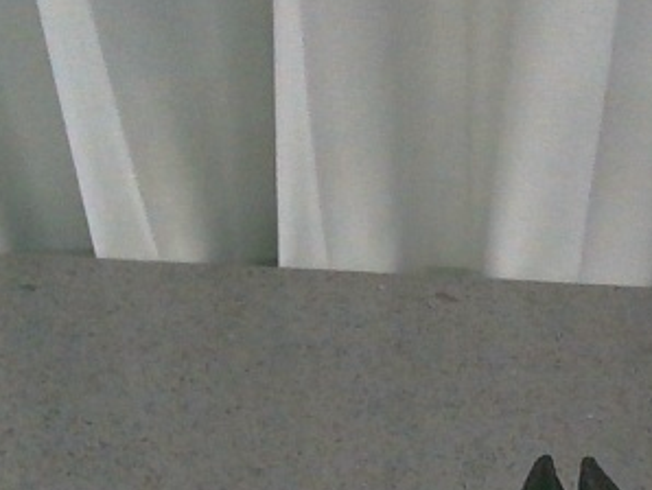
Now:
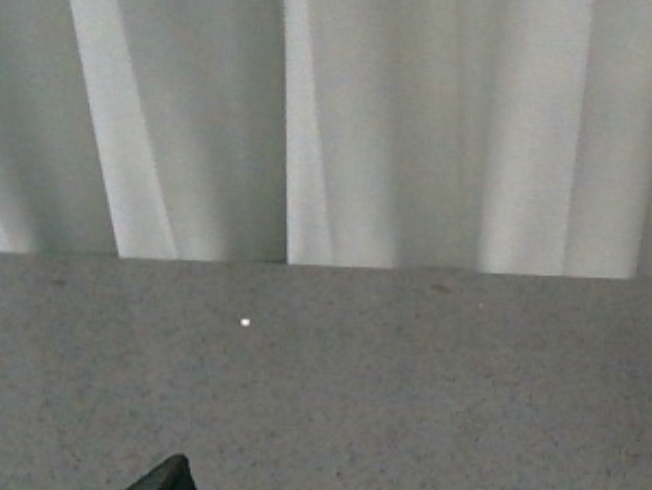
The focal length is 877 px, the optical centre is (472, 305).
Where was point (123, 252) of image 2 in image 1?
[100, 253]
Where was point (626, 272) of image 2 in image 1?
[648, 279]
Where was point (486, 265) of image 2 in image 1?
[495, 271]
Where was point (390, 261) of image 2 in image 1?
[391, 265]
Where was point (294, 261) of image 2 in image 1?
[286, 264]
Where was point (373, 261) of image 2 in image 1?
[372, 265]
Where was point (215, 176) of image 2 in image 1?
[198, 172]
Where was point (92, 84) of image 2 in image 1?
[59, 72]
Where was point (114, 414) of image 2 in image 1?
[83, 446]
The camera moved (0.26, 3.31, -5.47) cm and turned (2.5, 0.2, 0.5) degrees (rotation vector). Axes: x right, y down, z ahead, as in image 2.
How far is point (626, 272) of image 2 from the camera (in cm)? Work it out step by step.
Match in image 1: (648, 279)
Lens distortion: small
With the camera's turn undone = (648, 279) rotated by (-2.5, -0.2, -0.5) degrees = (645, 316)
Disparity in y = 316 - 272 = 44 px
Pixels from centre = 316 - 305 = 11 px
Depth = (focal length * move down - pixels from centre * move ahead) / disparity = (877 * 3.31 - 11 * (-5.47)) / 44 = (2902.87 - (-60.17)) / 44 = 2963.04 / 44 = 67.3 cm
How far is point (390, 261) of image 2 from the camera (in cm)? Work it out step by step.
Match in image 1: (391, 265)
Lens distortion: small
With the camera's turn undone = (391, 265) rotated by (-2.5, -0.2, -0.5) degrees = (388, 304)
Disparity in y = 304 - 261 = 43 px
Pixels from centre = 304 - 305 = -1 px
Depth = (focal length * move down - pixels from centre * move ahead) / disparity = (877 * 3.31 - (-1) * (-5.47)) / 43 = (2902.87 - 5.47) / 43 = 2897.4 / 43 = 67.4 cm
